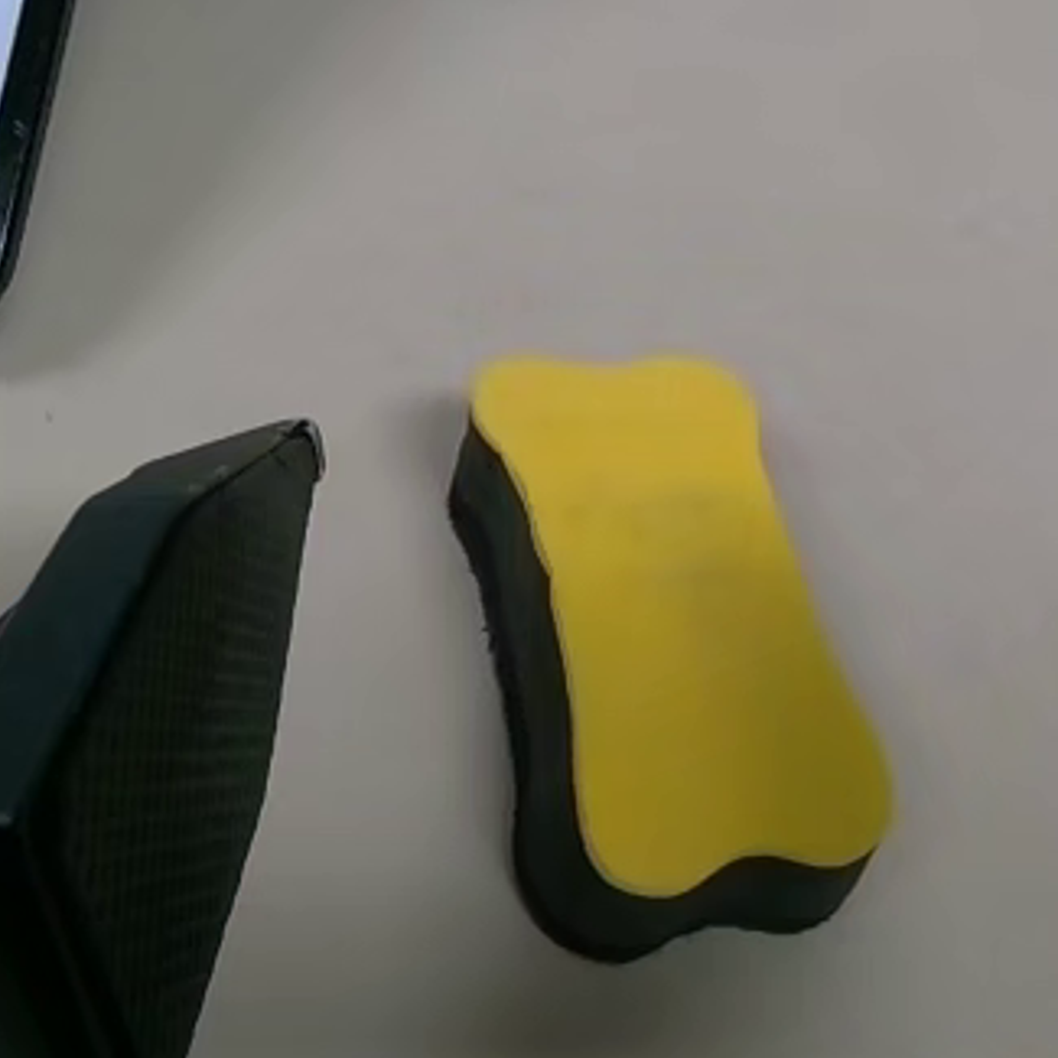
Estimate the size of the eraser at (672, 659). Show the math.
True span ≈ 6.5 cm
Opposite edges: (619, 362), (720, 926)
Apparent span = √((720 - 619)² + (926 - 362)²) = 573 px
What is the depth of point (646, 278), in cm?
19.9
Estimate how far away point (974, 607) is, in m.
0.162
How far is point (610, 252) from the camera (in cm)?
20.2
